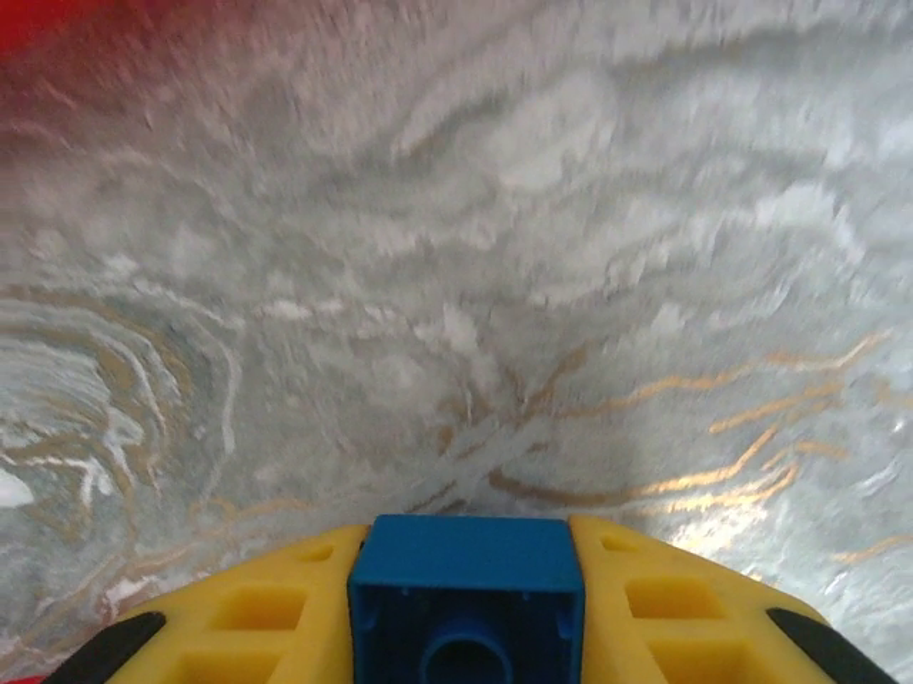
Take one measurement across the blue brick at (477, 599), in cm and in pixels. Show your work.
Real size: about 3.0 cm
Endpoints: (350, 599), (584, 599)
Size in the image = 584 - 350 = 234 px
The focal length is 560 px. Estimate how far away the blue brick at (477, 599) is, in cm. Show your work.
Depth = focal length * real size / size in the image = 560 * 3.0 / 234 = 7.2 cm
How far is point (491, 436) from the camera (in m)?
0.10
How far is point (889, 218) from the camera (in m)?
0.09
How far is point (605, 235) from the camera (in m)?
0.10
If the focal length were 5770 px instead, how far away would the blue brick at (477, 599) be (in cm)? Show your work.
Depth = focal length * real size / size in the image = 5770 * 3.0 / 234 = 74.0 cm
